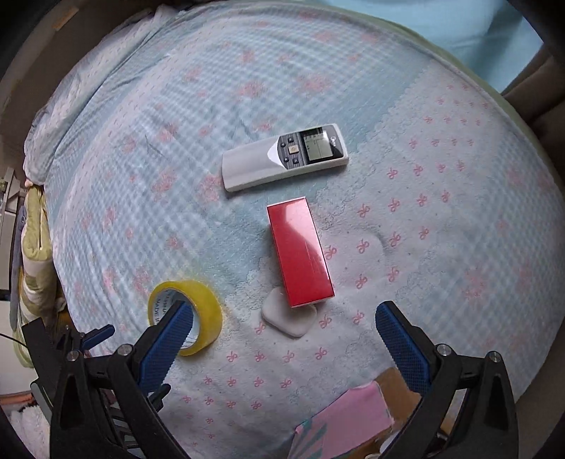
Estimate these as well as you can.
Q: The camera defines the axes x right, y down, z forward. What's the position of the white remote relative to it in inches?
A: 1.4, -4.2, 9.2
